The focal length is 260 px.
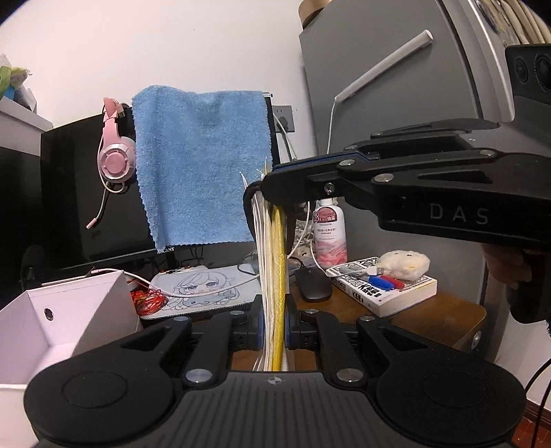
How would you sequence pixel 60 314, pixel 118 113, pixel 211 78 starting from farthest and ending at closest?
pixel 211 78 → pixel 118 113 → pixel 60 314

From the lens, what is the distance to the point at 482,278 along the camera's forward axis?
0.973 ft

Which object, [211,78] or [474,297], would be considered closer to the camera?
[474,297]

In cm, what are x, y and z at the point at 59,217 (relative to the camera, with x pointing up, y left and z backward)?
(5.2, 49.9, -43.3)

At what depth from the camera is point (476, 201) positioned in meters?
0.061

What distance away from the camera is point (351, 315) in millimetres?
368

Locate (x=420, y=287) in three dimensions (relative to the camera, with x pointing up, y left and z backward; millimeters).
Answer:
(-75, -228, -352)

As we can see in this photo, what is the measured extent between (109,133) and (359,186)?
52.3cm

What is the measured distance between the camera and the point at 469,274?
320 millimetres

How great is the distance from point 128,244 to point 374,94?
616 mm

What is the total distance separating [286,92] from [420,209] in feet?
2.568

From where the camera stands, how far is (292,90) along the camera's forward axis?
0.716 m

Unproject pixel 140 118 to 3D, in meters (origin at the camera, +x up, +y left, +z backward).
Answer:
(0.255, 0.283, -0.440)

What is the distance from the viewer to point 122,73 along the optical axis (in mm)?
541

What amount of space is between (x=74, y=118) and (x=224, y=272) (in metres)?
0.647

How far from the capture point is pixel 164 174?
50.6cm

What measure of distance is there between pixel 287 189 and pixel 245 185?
1.541 feet

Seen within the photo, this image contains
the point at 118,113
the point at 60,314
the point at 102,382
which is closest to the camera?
the point at 102,382

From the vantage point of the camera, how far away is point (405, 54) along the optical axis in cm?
31.4

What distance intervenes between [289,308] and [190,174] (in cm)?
48.7

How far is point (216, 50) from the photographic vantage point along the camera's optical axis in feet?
2.030

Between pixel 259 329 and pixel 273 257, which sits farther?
pixel 273 257

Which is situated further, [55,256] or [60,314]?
[55,256]
